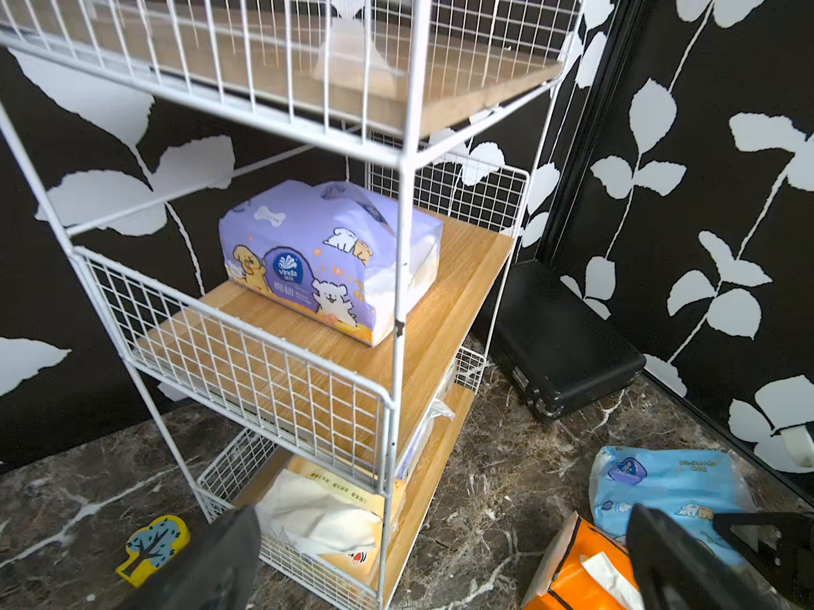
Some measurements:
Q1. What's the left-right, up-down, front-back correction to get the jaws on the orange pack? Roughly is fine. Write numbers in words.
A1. right by four inches, down by eleven inches, forward by five inches

